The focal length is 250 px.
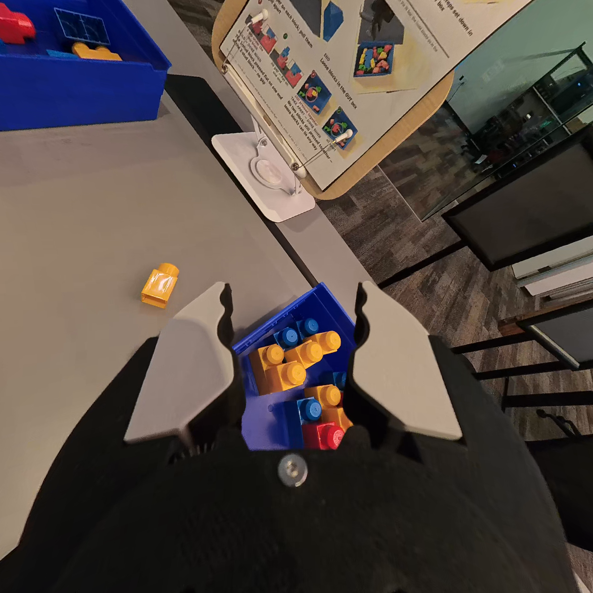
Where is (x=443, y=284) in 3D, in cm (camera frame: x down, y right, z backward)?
(-11.2, 135.0, -229.1)

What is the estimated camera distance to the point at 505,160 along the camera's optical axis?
4192mm

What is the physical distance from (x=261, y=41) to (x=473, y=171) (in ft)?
18.27

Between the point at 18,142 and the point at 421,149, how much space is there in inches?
167.09

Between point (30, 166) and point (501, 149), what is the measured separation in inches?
239.21

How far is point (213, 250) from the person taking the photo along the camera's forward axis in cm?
42.0

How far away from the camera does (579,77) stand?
12.929 feet

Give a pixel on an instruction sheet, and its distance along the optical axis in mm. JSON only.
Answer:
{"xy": [337, 80], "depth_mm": 347}

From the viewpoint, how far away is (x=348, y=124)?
35.9cm

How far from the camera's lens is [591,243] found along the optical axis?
9.310ft

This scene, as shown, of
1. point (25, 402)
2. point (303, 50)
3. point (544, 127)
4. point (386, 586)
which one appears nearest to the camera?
point (386, 586)

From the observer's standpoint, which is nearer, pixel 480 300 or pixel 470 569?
pixel 470 569

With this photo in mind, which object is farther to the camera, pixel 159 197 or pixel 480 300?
pixel 480 300

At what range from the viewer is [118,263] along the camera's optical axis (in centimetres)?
34.0

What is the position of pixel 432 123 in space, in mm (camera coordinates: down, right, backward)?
(-3064, 2409, -4396)

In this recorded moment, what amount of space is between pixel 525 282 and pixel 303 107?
412.4 centimetres

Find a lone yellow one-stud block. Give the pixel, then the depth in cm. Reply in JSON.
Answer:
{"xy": [158, 285], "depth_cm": 32.5}

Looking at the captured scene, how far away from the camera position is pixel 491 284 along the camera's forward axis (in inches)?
112.90

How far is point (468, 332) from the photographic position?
2180 mm
